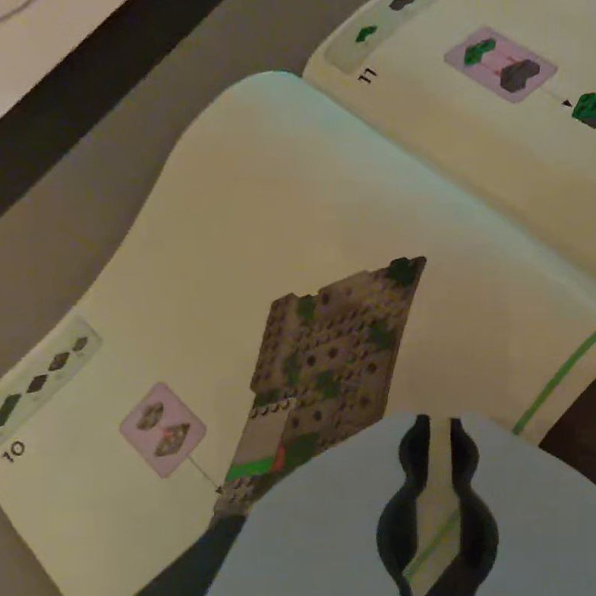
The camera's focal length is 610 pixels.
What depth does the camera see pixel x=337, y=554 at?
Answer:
8.2 cm
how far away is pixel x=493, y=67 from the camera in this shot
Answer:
24.2 cm
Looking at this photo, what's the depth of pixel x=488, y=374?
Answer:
16.0 cm
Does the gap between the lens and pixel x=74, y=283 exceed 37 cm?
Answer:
No
